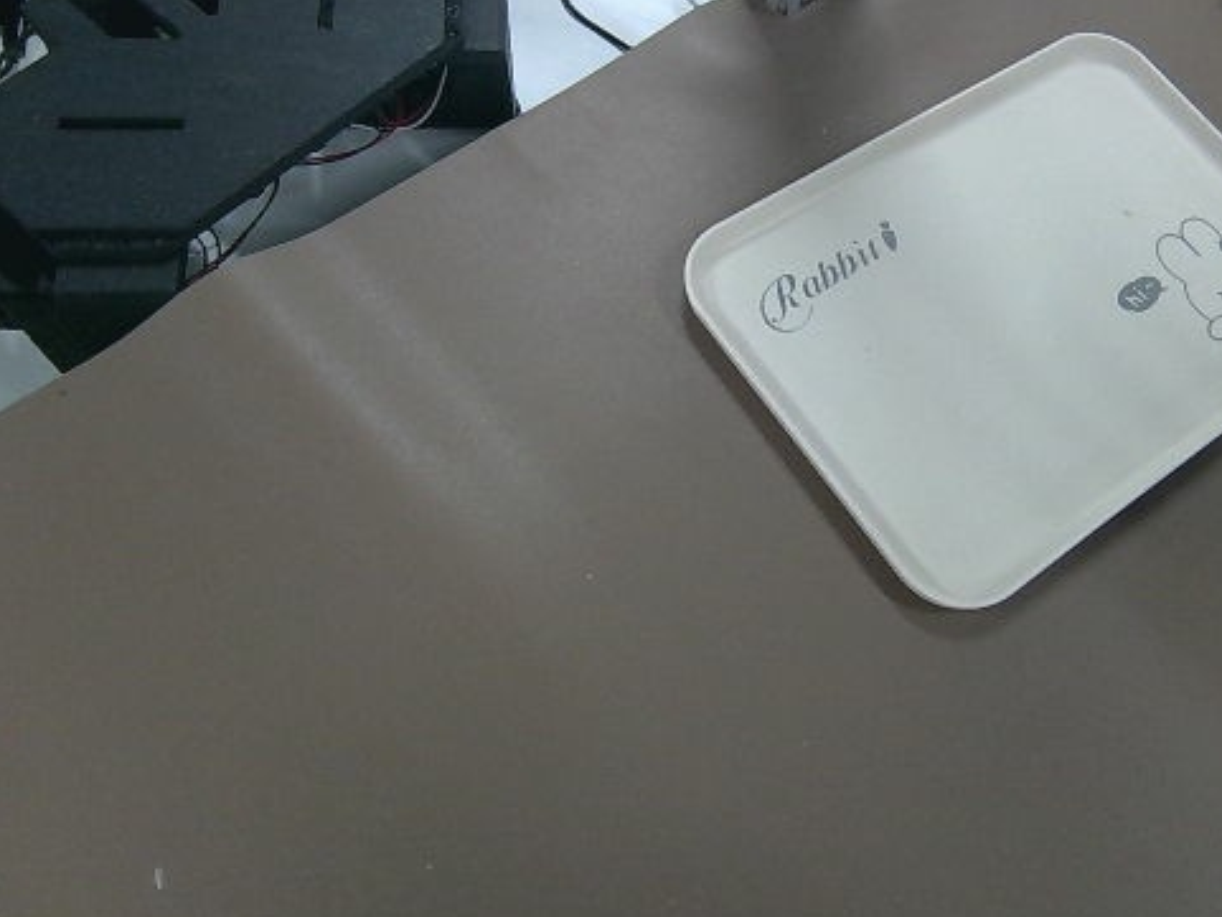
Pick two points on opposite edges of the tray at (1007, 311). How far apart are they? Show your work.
True size ≈ 22.4 cm
Edges: (898, 127), (1164, 476)
Size in the image = sqrt((1164 - 898)^2 + (476 - 127)^2) = 439 px
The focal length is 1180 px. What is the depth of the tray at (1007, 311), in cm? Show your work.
Depth = focal length * true size / size in the image = 1180 * 22.4 / 439 = 60.2 cm
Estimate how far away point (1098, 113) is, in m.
0.648
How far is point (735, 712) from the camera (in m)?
0.481
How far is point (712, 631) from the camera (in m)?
0.494
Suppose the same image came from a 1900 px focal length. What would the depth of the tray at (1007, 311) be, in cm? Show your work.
Depth = focal length * true size / size in the image = 1900 * 22.4 / 439 = 96.9 cm
